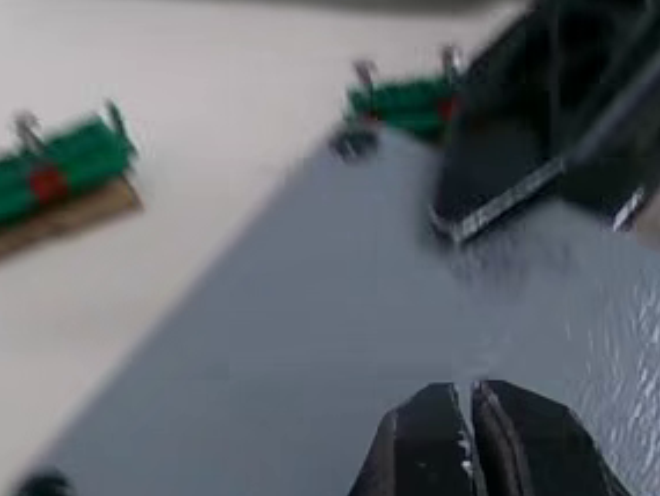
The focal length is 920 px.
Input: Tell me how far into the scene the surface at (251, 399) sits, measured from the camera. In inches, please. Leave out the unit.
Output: 4.5
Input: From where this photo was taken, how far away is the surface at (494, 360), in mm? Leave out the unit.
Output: 115
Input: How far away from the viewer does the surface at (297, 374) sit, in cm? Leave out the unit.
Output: 11.7
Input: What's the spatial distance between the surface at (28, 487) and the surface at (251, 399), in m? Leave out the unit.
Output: 0.029
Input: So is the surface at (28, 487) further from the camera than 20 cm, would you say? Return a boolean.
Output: false
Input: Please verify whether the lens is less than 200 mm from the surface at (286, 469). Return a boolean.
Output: true
